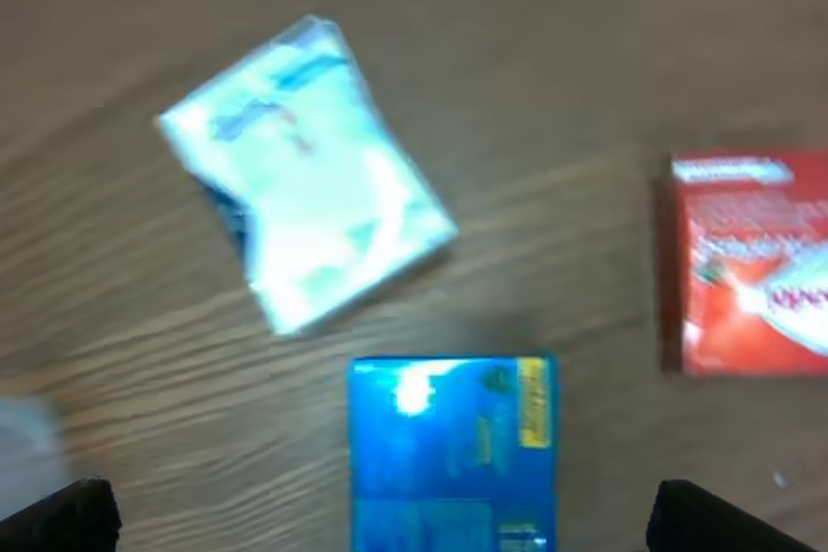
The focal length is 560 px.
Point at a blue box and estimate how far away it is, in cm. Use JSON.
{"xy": [452, 414], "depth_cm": 22.4}
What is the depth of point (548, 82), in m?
0.258
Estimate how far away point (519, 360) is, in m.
0.223
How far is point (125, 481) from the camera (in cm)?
26.6
